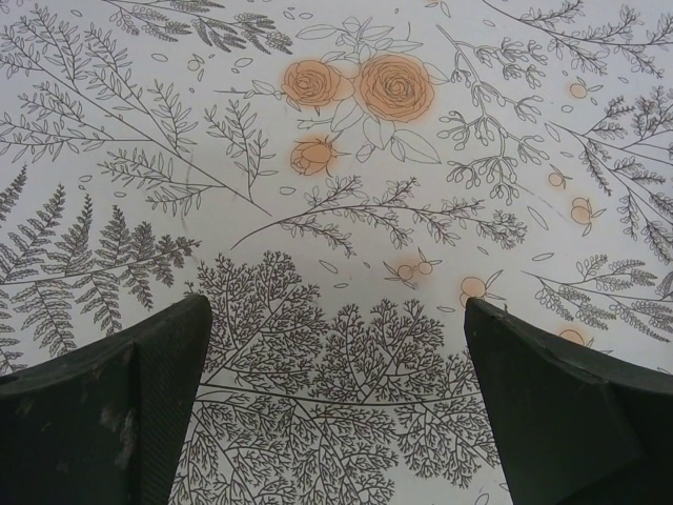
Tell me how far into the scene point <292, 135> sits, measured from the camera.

Roughly 19.2 centimetres.

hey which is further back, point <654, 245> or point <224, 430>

Point <654, 245>.

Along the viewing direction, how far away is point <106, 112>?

Roughly 18.7 centimetres.

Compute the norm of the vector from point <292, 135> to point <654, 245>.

Roughly 17.7 centimetres.

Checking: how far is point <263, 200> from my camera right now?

Roughly 18.2 centimetres.

